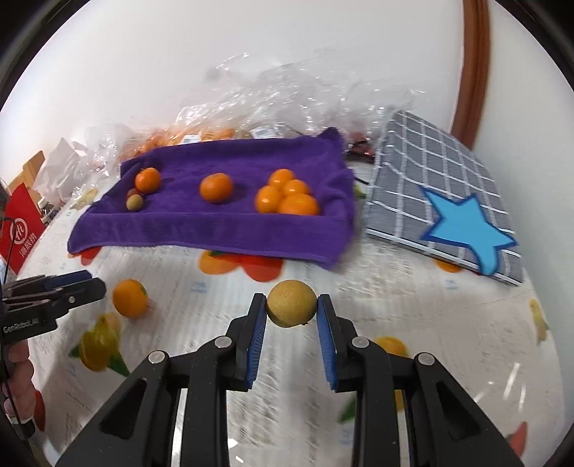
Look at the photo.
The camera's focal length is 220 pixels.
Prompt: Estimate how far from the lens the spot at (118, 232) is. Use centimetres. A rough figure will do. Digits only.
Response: 21

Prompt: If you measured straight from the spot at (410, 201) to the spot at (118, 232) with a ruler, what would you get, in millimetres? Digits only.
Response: 360

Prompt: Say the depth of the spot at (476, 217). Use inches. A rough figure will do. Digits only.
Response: 9

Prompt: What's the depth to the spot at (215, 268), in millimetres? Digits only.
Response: 199

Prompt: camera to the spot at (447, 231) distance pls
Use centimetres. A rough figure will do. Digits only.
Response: 21

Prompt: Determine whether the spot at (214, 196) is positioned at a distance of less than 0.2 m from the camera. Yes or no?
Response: no

